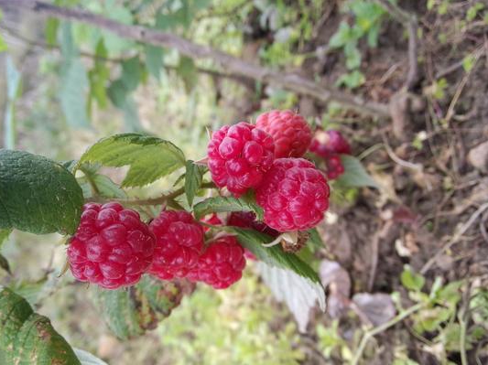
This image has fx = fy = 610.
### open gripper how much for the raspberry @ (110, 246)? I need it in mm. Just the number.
20

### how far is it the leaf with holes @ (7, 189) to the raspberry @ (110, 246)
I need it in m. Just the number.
0.03

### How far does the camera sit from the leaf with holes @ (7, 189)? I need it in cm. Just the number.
14

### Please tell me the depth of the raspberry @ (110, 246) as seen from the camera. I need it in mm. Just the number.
149

